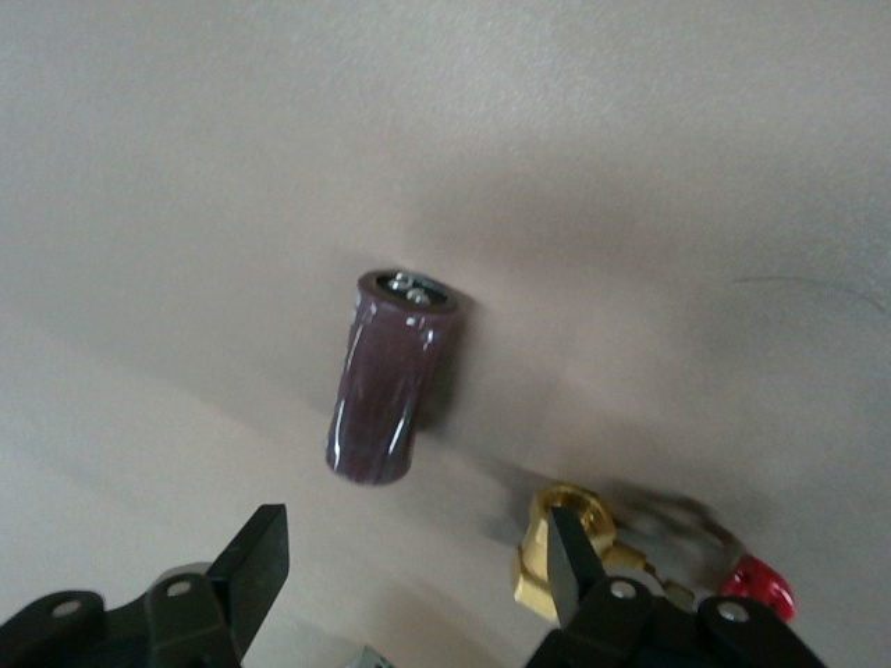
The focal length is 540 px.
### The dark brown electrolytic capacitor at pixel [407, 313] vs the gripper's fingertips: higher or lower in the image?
higher

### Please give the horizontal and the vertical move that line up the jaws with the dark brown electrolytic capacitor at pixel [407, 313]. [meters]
left 0.001; up 0.071

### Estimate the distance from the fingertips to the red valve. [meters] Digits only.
0.094

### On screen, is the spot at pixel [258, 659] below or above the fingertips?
below

